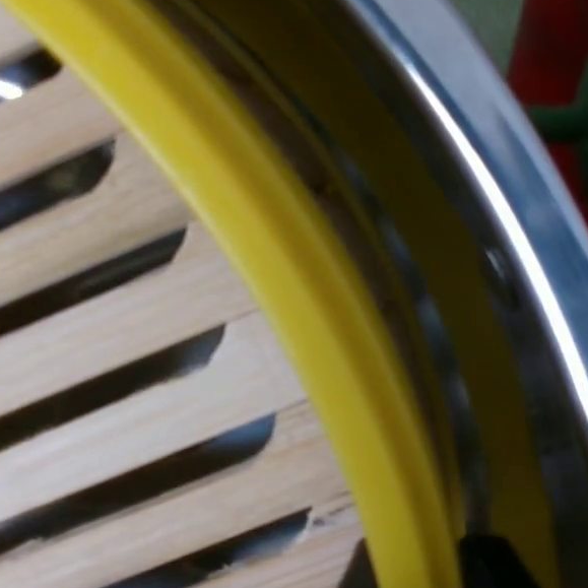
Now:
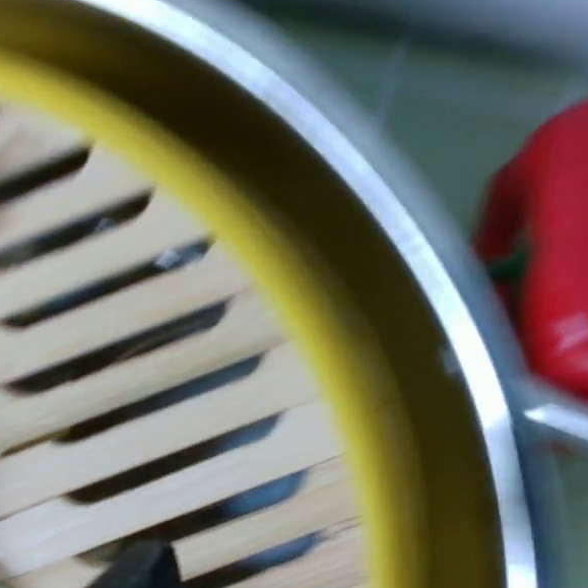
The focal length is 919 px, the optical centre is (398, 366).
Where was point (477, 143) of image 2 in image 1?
out of view
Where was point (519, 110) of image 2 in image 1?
out of view
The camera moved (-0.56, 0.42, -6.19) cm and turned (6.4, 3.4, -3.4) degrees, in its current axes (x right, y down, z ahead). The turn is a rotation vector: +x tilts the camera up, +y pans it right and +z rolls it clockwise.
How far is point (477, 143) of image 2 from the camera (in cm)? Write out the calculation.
In image 1: out of view, so can't triangulate
Depth by eye ≈ 22.8 cm
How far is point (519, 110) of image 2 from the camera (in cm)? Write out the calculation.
In image 1: out of view, so can't triangulate
Depth by eye ≈ 22.7 cm
